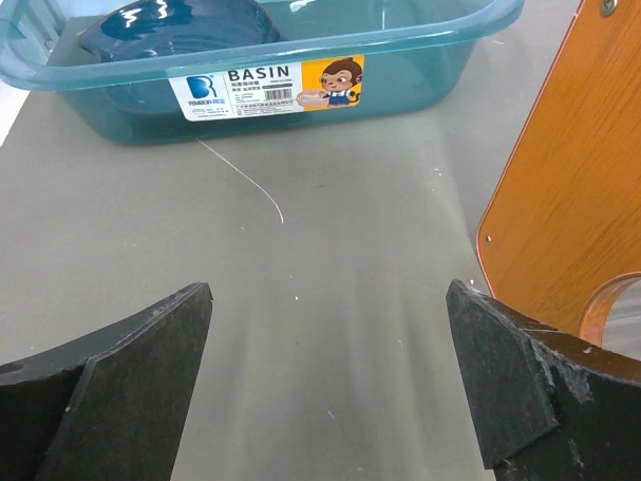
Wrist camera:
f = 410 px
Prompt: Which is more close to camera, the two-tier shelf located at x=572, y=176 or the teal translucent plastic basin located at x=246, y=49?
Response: two-tier shelf

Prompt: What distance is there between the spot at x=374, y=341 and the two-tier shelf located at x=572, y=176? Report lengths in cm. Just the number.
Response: 13.0

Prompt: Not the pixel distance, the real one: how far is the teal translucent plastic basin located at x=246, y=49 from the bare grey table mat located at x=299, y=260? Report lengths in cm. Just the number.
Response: 13.0

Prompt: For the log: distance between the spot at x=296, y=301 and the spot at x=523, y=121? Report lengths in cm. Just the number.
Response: 22.3

